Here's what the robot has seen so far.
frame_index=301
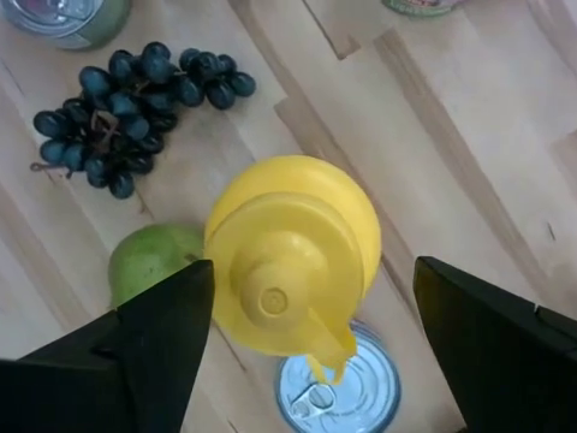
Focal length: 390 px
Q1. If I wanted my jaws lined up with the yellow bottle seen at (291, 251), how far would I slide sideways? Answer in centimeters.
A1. left: 0.9 cm

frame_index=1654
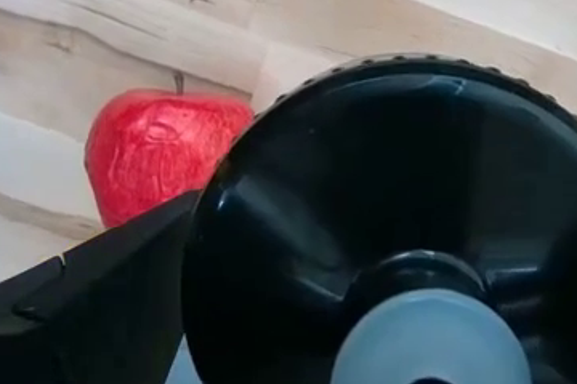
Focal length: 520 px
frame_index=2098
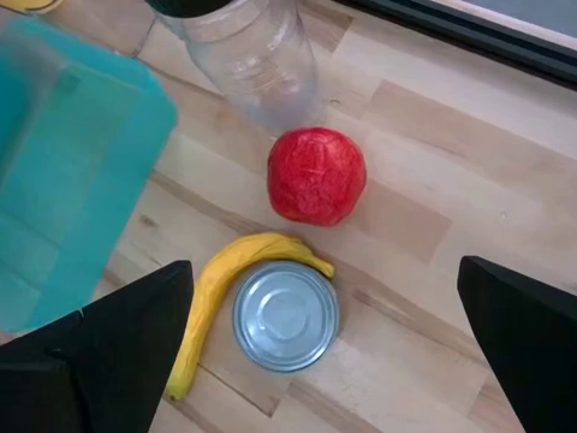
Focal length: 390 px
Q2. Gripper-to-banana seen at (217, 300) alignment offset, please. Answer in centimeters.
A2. left: 8.1 cm, down: 13.0 cm

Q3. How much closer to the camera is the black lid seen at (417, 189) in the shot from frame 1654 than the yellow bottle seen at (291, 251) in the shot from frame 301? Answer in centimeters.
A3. 2.9 cm

